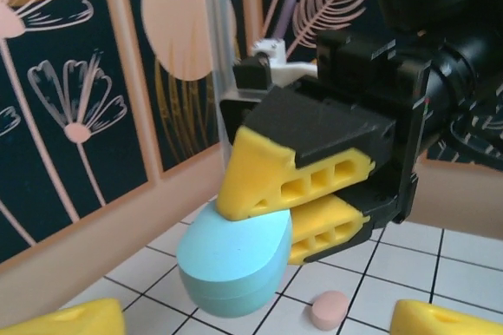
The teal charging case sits 12.1 centimeters from the camera.
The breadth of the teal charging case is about 4.2 centimeters.
